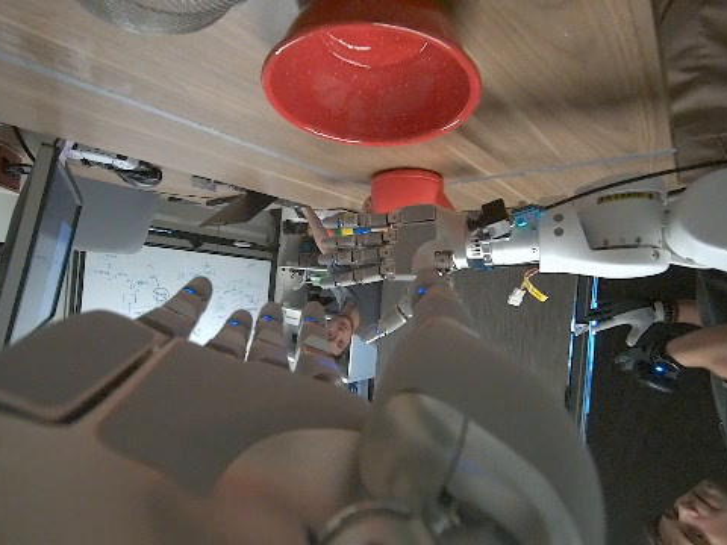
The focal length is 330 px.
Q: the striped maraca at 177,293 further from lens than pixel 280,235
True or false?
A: I can't answer that: there isn't a striped maraca in the photo.
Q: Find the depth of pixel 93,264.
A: It's about 68.4 inches away.
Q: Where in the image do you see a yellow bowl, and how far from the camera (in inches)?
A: I'd need a view that shows the yellow bowl, and this one doesn't.
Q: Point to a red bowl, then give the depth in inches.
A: 370,76, 12.1 inches
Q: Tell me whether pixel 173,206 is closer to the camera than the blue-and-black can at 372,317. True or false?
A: I'd need a view that shows the blue-and-black can, and this one doesn't.
